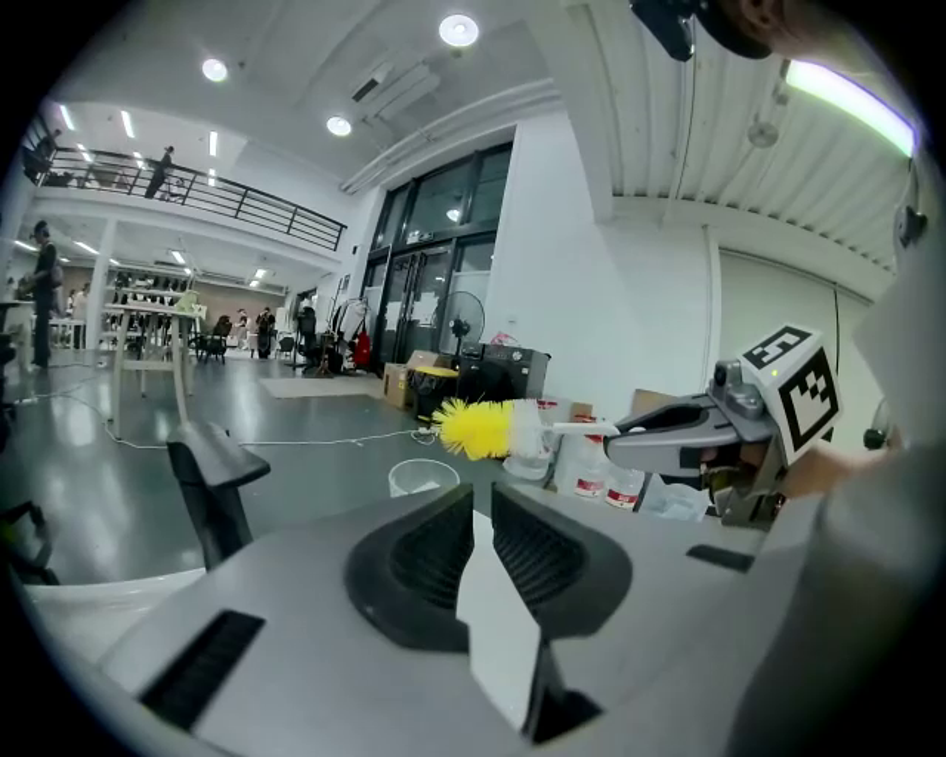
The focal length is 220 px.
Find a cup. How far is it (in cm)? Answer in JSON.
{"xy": [424, 476], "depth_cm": 26.0}
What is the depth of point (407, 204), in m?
3.836
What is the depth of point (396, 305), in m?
3.842
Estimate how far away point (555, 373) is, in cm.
217.5
